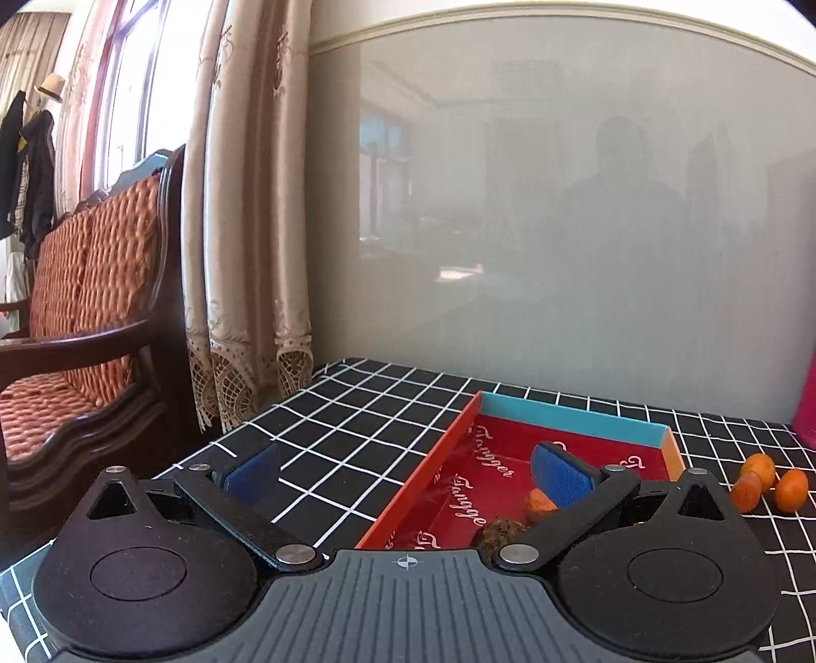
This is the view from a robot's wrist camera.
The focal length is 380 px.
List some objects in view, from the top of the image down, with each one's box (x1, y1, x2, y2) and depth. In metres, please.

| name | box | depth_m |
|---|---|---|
| beige curtain | [182, 0, 313, 431] | 0.513 |
| red box | [357, 393, 685, 549] | 0.293 |
| orange fruit | [525, 488, 557, 525] | 0.218 |
| dark brown round object | [470, 519, 529, 553] | 0.195 |

